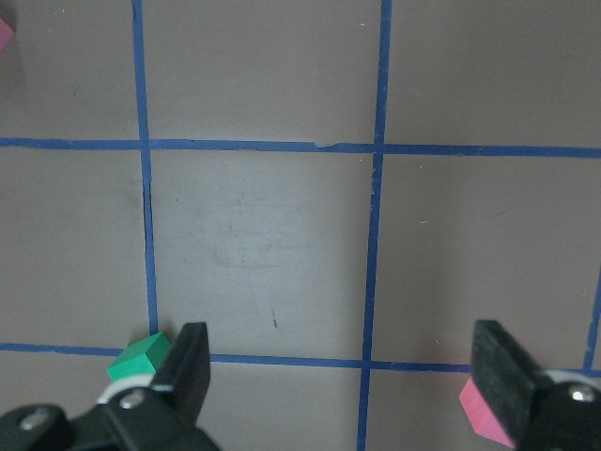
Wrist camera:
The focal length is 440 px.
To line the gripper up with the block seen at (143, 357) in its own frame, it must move 157 millimetres down.
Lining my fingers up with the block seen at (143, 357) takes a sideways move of 187 millimetres to the left.
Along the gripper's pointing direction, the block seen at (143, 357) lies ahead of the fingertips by 262 millimetres.
